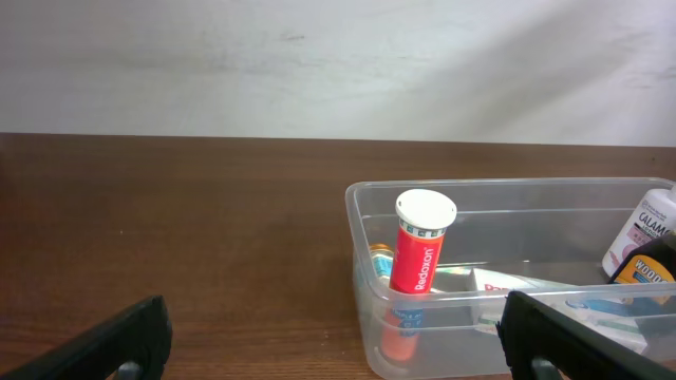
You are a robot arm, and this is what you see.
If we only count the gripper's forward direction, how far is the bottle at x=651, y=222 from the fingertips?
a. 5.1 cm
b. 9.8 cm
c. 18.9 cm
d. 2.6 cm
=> c
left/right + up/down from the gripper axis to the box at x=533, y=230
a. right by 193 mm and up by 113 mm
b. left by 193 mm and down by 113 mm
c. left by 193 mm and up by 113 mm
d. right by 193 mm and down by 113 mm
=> d
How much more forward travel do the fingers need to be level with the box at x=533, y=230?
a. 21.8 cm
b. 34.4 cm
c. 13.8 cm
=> a
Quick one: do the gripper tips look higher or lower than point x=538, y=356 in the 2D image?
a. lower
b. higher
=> b
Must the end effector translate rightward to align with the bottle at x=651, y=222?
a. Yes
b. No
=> a
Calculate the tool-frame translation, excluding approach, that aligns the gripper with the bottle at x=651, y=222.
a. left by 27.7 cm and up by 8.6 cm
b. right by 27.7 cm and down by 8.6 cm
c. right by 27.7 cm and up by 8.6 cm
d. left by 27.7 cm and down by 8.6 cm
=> b
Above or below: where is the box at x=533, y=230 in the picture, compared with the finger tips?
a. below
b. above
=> b
